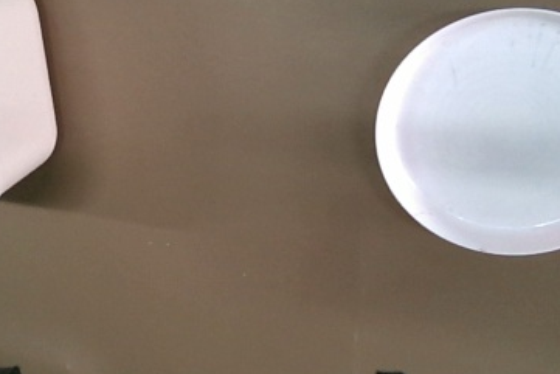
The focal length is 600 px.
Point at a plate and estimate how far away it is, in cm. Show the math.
Location: (517, 124)
Edges: (518, 8), (518, 253)
Size in the image = 253 − 8 = 245 px
Actual size ≈ 18.2 cm
Distance = focal length × actual size / size in the image = 600 × 18.2 / 245 = 44.6 cm
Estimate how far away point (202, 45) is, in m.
0.501
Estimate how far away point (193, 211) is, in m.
0.574
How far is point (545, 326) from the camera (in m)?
0.485
